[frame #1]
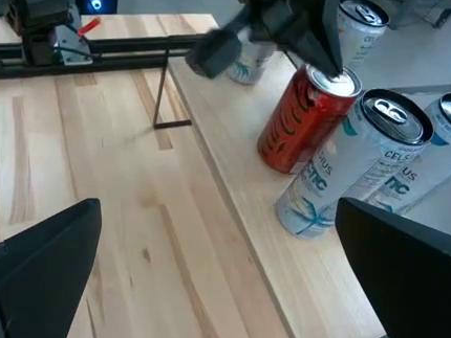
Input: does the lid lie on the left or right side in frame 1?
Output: right
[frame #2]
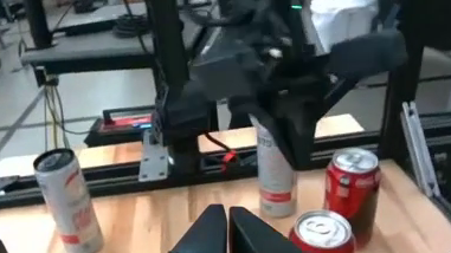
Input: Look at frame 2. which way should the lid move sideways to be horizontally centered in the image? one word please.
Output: left
